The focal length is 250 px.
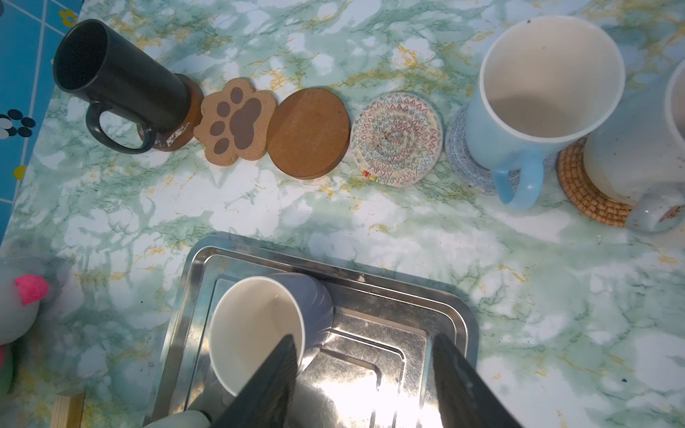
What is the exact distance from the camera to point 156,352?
33.0 cm

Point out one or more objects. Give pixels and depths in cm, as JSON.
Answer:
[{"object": "lavender mug", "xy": [315, 305], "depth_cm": 22.7}, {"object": "black mug", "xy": [118, 74], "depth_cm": 28.0}, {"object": "metal tray", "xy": [391, 309], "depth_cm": 25.7}]

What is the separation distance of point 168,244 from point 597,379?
49.1cm

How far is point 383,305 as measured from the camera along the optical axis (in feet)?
0.85

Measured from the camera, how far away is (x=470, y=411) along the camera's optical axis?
62 mm

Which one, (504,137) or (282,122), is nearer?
(504,137)

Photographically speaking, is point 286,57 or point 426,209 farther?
point 286,57

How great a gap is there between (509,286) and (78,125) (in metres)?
0.66

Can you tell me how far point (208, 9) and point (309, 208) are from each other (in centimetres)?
35.2

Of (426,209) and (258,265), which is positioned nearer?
(426,209)

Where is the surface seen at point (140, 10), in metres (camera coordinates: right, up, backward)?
(-0.341, 0.323, -0.430)

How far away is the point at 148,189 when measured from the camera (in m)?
0.37

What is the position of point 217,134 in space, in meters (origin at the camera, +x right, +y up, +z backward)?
(-0.172, 0.103, -0.349)

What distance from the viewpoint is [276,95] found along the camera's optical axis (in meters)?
0.34

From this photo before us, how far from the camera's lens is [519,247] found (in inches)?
9.29

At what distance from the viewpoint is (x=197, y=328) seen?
1.038 ft

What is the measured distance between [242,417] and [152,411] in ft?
1.19

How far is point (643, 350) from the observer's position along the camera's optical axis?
0.20m
